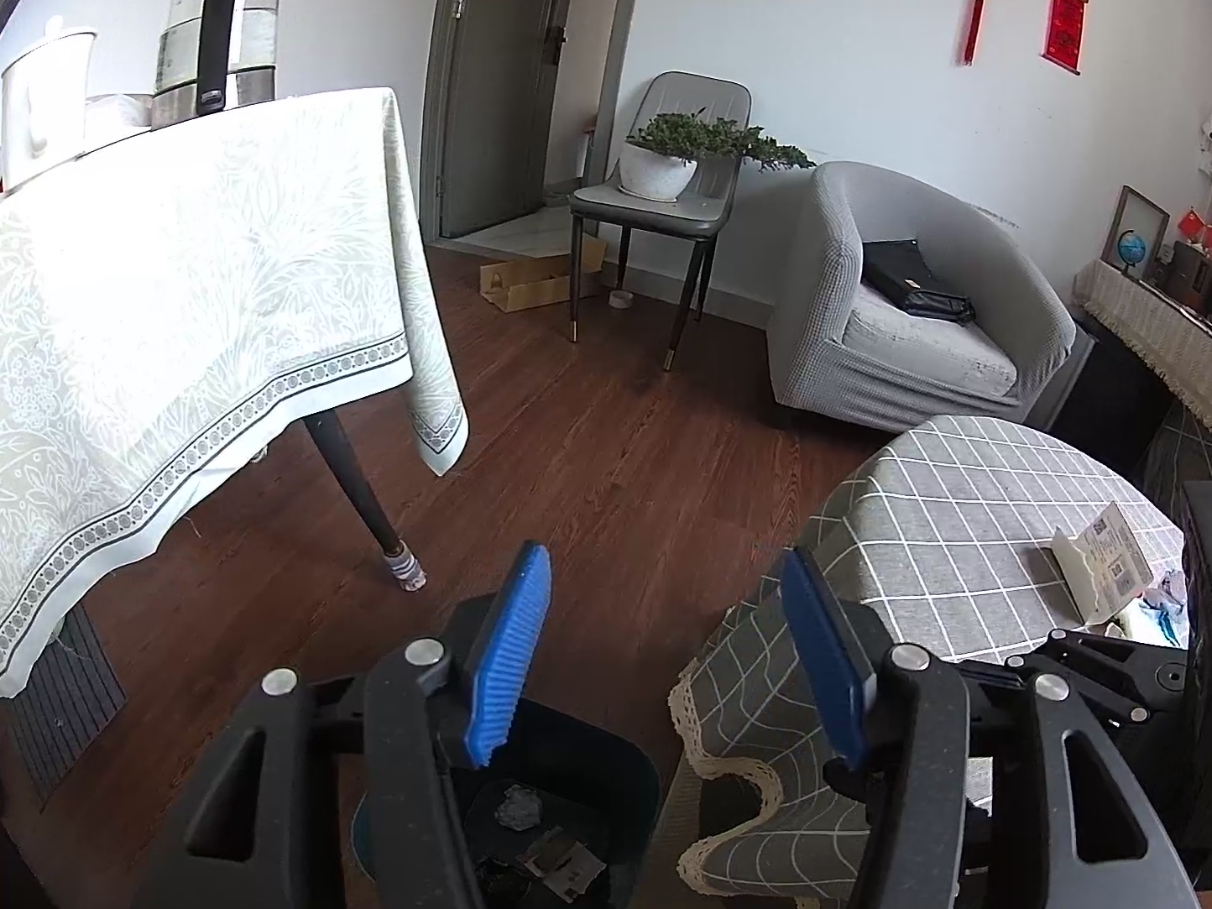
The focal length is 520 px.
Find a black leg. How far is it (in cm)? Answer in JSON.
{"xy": [697, 254], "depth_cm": 129.1}
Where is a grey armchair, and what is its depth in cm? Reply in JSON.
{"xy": [846, 357], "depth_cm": 107.7}
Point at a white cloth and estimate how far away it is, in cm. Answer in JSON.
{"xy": [245, 284], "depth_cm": 29.0}
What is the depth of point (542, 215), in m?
2.658
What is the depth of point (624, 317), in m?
1.684
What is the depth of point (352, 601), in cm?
69.5
